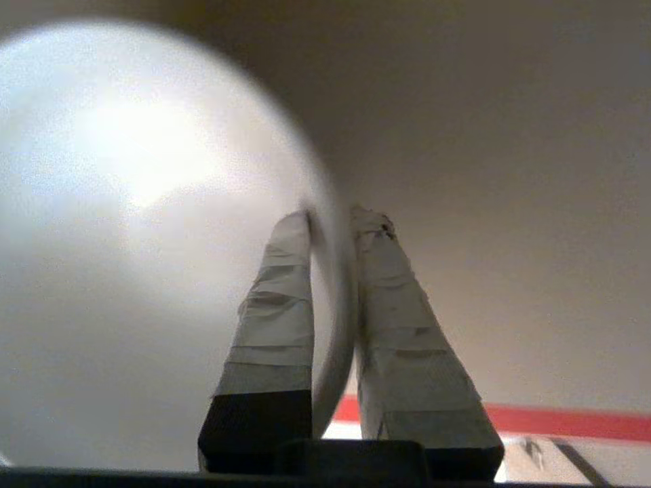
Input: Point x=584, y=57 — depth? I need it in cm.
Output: 16 centimeters
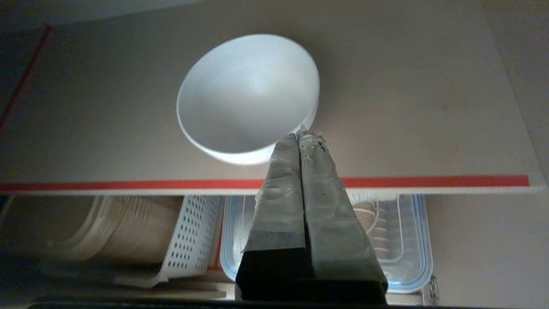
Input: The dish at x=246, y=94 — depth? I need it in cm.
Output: 28 centimeters
